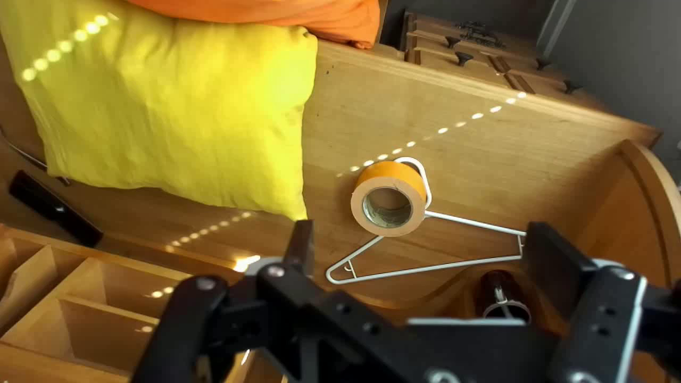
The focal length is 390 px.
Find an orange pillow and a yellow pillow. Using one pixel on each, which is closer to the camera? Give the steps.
Orange pillow: at (341, 20), depth ≈ 55.3 cm
Yellow pillow: at (166, 97), depth ≈ 47.8 cm
Depths: 47.8 < 55.3
Closer to the camera: yellow pillow
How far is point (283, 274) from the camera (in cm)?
11.4
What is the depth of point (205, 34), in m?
0.48
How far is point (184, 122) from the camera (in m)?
0.49
